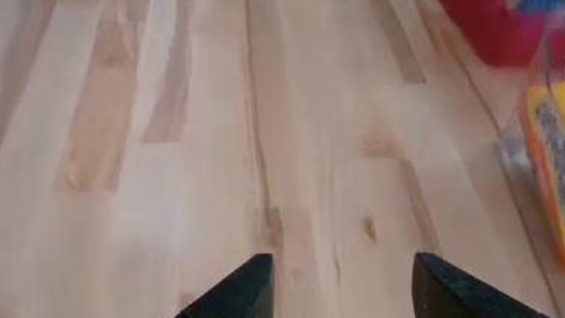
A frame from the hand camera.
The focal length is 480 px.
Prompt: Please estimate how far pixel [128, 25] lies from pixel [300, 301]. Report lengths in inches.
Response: 12.8 inches

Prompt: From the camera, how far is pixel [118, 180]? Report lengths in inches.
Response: 13.4 inches

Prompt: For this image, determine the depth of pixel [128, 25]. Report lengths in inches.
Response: 18.7 inches

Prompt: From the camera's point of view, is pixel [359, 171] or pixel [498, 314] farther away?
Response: Pixel [359, 171]

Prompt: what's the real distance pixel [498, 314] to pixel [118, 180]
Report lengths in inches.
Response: 12.1 inches

